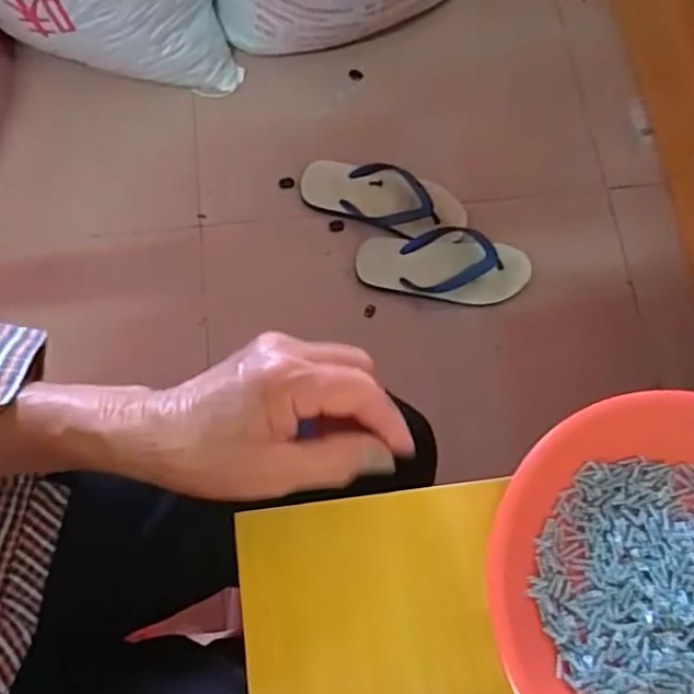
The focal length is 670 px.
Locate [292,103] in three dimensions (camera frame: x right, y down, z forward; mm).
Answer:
(-82, -370, 1011)

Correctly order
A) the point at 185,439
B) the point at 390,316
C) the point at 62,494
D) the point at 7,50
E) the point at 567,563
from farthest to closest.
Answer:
the point at 7,50 → the point at 390,316 → the point at 62,494 → the point at 567,563 → the point at 185,439

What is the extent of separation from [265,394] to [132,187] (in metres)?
0.775

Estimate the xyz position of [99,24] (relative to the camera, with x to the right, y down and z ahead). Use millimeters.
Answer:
(-322, -419, 865)

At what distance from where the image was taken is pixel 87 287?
0.916 meters

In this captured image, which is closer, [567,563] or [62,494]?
[567,563]

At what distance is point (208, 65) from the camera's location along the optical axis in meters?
0.981

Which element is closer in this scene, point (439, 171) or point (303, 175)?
point (303, 175)

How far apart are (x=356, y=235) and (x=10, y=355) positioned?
0.649 meters

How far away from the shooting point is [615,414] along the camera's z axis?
34.7 cm

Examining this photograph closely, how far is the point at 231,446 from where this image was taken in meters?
0.297

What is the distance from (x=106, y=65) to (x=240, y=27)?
0.655 feet

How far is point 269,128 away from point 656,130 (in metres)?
0.565

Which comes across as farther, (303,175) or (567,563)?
(303,175)

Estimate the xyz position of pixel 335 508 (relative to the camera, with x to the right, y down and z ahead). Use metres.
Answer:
(-0.006, 0.085, 0.352)

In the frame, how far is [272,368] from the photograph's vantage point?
0.301 m

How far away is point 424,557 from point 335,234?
2.154 feet

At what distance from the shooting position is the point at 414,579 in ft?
1.114

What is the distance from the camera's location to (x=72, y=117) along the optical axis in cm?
98.8

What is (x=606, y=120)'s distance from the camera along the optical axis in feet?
3.332

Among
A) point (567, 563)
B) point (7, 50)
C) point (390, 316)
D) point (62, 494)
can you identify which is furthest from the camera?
point (7, 50)

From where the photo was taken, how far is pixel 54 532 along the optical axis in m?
0.404

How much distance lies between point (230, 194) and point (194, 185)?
0.054 metres
